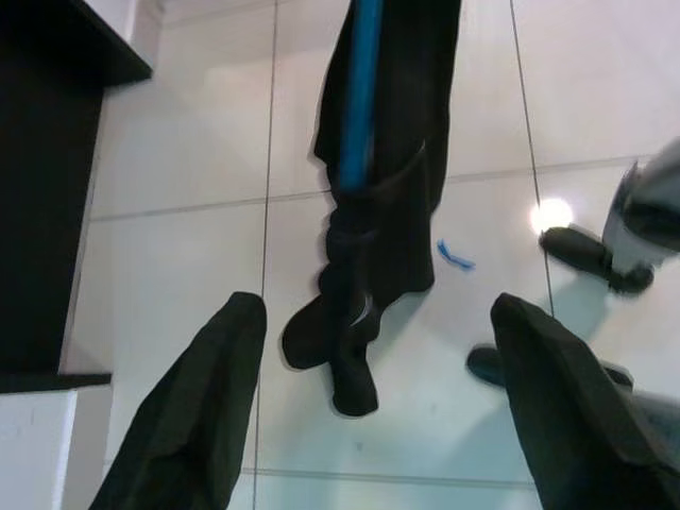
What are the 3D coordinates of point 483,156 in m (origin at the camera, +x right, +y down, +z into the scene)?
(0.272, -0.179, 0.814)

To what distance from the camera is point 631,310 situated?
0.667 m

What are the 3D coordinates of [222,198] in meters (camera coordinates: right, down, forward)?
(-0.253, -0.115, 0.929)

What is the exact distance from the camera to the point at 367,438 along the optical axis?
72.4cm

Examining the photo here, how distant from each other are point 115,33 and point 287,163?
1.585ft

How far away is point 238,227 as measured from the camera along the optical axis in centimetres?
89.8

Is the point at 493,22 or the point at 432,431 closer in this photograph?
the point at 432,431

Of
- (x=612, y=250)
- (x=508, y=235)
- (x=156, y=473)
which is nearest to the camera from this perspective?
(x=156, y=473)

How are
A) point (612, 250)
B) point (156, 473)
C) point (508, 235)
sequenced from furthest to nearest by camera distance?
point (508, 235) > point (612, 250) > point (156, 473)

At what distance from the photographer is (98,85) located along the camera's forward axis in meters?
1.050

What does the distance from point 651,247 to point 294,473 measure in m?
0.632

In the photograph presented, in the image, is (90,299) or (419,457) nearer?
(419,457)

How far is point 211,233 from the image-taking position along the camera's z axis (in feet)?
2.977

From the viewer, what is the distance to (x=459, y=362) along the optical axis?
0.713 meters

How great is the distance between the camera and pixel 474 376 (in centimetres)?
70.2

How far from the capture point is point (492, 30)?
91.4 cm

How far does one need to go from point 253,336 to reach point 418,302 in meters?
0.686

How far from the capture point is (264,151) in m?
0.945

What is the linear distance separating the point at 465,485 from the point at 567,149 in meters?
0.596

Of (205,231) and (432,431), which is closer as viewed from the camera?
(432,431)

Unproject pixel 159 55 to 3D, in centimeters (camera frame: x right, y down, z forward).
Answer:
(-46.9, -51.0, 112.5)

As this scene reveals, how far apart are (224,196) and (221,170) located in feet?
0.215

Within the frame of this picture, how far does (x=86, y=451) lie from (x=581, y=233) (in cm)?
96.3
